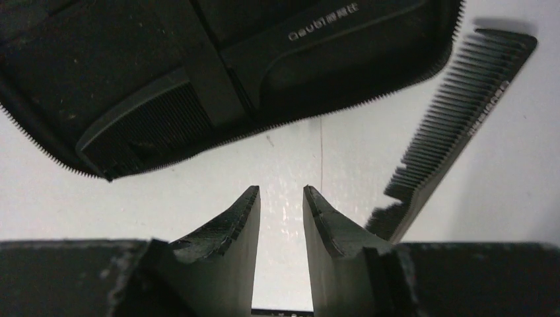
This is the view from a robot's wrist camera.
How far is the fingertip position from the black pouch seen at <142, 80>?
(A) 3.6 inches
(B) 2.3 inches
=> A
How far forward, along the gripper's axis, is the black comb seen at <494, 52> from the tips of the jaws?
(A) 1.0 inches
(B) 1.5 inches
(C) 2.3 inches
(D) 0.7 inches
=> B
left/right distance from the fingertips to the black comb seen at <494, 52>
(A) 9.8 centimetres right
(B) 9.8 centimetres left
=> A
